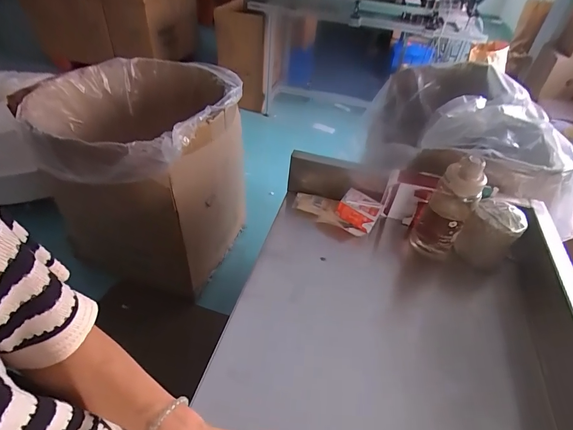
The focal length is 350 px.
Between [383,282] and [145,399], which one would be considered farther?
[383,282]

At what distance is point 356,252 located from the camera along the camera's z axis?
721 millimetres

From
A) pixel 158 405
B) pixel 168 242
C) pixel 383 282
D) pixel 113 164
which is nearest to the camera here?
pixel 158 405

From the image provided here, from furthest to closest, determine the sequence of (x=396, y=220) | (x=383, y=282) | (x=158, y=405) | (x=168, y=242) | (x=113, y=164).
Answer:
(x=168, y=242), (x=113, y=164), (x=396, y=220), (x=383, y=282), (x=158, y=405)

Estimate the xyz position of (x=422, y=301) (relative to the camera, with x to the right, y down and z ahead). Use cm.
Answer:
(24.8, 15.9, 63.7)

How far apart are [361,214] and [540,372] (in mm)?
381

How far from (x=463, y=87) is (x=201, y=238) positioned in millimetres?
1157

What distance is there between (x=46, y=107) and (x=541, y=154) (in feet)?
4.979

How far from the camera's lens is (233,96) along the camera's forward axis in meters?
1.244

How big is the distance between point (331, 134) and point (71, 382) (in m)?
2.422

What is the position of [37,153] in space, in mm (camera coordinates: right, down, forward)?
(-788, -194, 1101)

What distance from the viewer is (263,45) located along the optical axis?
194.0 cm

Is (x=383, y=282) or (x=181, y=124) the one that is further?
(x=181, y=124)

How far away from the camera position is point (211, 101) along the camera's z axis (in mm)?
1333

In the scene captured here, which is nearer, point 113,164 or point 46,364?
point 46,364

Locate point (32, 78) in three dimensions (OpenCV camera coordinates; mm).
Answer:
(-1350, -723, 1847)

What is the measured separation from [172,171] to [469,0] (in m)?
1.694

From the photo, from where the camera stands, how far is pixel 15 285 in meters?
0.277

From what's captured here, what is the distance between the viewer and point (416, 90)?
3.686 ft

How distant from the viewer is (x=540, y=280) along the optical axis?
570 millimetres

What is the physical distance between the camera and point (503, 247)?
0.627 metres

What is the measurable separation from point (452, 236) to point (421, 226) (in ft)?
0.276

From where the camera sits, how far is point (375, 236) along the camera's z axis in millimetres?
739
